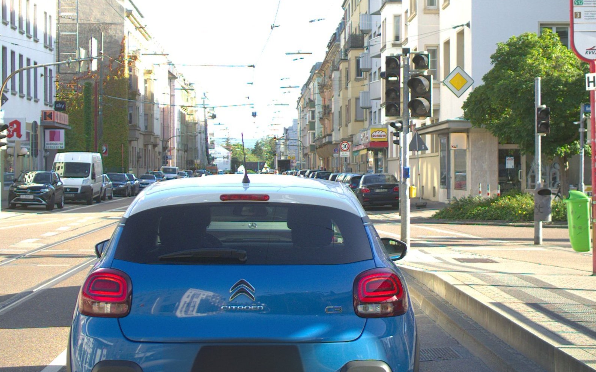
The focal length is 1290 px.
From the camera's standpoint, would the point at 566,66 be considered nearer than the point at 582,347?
No

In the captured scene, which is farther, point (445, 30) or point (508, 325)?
point (445, 30)

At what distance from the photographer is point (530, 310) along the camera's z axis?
11.0 meters

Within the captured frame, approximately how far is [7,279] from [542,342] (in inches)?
410

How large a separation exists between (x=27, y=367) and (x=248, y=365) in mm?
4484

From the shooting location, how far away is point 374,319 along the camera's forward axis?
5.92 metres

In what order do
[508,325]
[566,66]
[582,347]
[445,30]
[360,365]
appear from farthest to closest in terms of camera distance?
[445,30]
[566,66]
[508,325]
[582,347]
[360,365]

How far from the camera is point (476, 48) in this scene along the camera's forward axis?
49.6 meters

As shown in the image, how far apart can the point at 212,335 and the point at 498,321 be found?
18.6ft

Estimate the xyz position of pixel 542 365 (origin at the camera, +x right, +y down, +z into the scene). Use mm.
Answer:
(1753, 1277, 9233)

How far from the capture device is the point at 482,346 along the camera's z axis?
10616mm

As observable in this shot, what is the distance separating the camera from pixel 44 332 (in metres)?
12.0

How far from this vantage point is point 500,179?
4827cm

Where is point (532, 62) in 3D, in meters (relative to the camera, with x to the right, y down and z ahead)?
(7.09, -3.71, 39.04)

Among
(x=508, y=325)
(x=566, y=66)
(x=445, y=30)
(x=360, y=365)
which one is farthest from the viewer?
(x=445, y=30)

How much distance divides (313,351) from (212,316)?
1.59ft

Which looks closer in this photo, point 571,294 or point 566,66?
point 571,294

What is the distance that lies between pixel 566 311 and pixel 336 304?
564cm

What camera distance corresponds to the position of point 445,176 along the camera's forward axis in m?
59.0

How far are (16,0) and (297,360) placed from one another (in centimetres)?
5786

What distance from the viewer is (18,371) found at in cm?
956

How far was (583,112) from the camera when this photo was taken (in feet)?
128

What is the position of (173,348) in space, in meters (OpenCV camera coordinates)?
(-0.56, 0.73, 5.80)
